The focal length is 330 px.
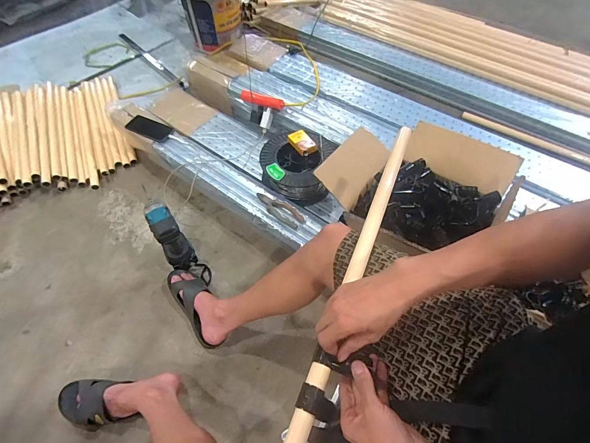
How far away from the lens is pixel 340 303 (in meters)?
0.417

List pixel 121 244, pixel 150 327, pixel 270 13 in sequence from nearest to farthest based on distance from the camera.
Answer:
pixel 150 327
pixel 121 244
pixel 270 13

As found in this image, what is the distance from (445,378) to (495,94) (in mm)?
1345

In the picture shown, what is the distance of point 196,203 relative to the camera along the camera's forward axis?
1161 millimetres

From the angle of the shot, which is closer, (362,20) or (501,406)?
(501,406)

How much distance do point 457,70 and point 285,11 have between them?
3.012ft

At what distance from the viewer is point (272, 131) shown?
4.182 feet

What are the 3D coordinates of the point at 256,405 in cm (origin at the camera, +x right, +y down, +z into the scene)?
(-9.4, 45.2, 80.5)

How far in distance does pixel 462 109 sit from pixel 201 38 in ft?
4.065

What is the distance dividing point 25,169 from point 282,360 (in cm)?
106.9

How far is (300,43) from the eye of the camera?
1589mm

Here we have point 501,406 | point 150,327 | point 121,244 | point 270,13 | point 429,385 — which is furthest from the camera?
point 270,13

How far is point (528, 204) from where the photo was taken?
1070 millimetres

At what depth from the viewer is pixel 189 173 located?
1051 mm

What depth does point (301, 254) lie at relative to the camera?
0.649 m

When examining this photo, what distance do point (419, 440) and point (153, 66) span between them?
176.3 cm

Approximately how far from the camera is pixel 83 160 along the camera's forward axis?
1211 millimetres

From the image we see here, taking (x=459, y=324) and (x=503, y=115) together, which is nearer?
(x=459, y=324)

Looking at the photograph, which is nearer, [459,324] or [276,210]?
[459,324]

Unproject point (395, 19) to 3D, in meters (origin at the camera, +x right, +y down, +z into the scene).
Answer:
(0.477, -0.958, 1.555)

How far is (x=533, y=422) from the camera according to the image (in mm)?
323

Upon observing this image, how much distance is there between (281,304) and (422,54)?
4.446 ft

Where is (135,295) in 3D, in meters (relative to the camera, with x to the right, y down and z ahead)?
(-0.475, 0.220, 0.978)
